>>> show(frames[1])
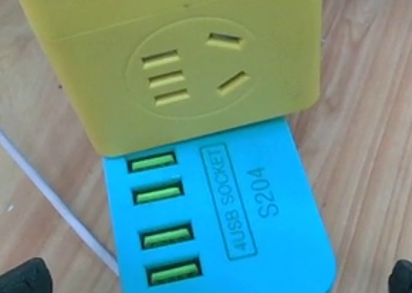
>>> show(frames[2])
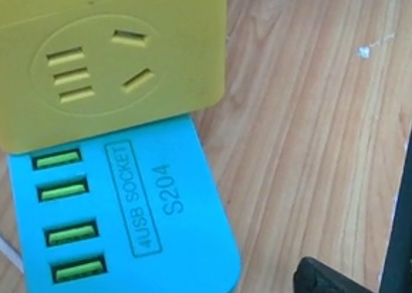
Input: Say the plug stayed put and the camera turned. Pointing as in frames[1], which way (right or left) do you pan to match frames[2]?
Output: right
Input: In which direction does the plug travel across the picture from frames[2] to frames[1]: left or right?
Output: right
